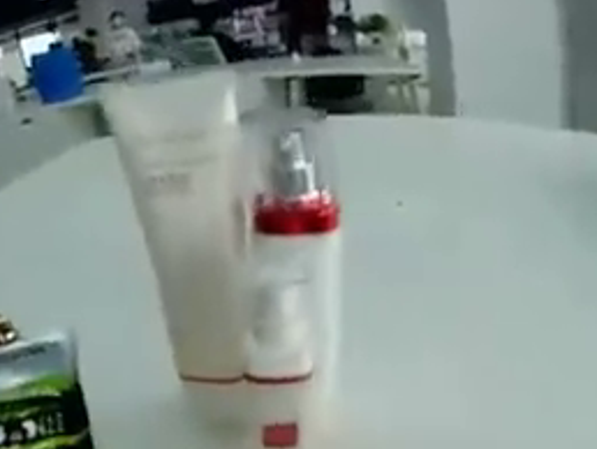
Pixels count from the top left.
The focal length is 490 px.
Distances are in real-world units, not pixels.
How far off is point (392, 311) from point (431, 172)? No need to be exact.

It's about 38 cm.

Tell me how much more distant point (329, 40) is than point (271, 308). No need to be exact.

I'd say 345 cm.

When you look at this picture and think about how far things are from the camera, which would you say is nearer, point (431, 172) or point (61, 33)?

I'd say point (431, 172).

